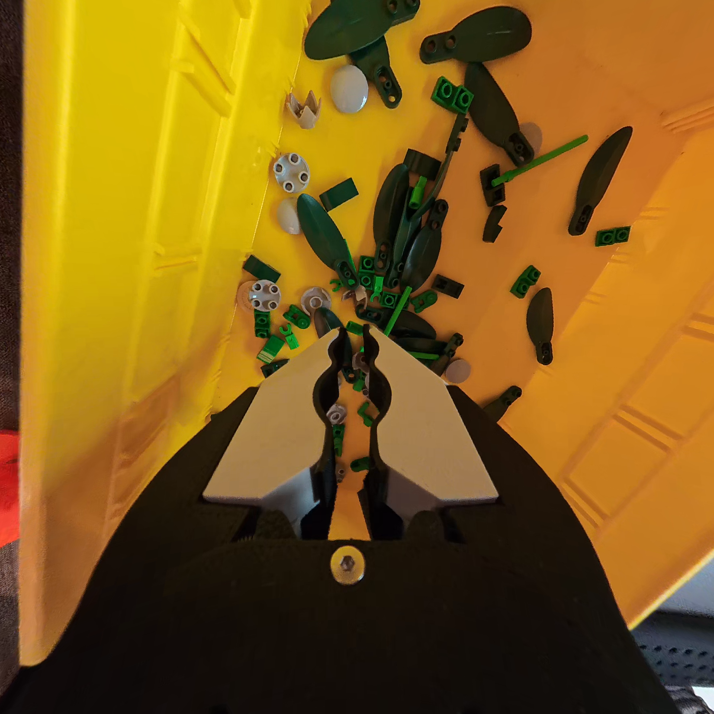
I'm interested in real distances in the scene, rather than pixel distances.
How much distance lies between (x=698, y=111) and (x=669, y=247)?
57 mm

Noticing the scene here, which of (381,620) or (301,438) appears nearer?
(381,620)

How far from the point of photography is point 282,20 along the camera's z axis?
97 millimetres

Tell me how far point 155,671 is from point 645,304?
8.25 inches

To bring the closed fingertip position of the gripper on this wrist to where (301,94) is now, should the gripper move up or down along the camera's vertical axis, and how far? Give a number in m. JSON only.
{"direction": "up", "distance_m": 0.096}

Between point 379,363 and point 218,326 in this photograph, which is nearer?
point 379,363

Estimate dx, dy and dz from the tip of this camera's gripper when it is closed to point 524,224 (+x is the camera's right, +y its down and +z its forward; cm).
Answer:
(8.7, -5.4, 0.2)

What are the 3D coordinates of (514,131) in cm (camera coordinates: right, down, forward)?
(7.0, -10.0, 13.3)

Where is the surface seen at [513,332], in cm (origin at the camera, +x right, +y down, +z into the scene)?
(9.3, -1.5, 17.8)

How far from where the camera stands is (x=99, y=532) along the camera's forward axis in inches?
4.12

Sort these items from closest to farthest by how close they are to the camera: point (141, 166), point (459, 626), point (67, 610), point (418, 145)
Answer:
point (459, 626) → point (141, 166) → point (67, 610) → point (418, 145)

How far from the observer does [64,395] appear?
0.068 m

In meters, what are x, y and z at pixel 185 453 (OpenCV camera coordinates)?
(-0.043, 0.024, 0.074)

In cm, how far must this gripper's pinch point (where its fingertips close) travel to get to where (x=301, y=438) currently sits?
8.4

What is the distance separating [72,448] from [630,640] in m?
0.119

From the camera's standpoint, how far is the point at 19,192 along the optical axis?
0.707 meters

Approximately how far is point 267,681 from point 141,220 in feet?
0.293

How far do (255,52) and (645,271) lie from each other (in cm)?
19.1

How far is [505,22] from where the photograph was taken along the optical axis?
120mm

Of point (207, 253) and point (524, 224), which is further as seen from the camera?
point (524, 224)

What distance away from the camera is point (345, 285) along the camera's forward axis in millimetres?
147

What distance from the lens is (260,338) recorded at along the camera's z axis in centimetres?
16.4

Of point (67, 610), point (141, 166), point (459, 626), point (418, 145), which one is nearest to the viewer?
point (459, 626)

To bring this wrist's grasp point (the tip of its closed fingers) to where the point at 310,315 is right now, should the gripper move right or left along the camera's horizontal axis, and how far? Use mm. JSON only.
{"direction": "left", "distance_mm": 24}

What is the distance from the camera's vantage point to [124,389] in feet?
0.289

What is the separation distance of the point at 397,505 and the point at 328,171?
5.48 inches

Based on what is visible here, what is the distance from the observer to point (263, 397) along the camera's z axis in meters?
0.092
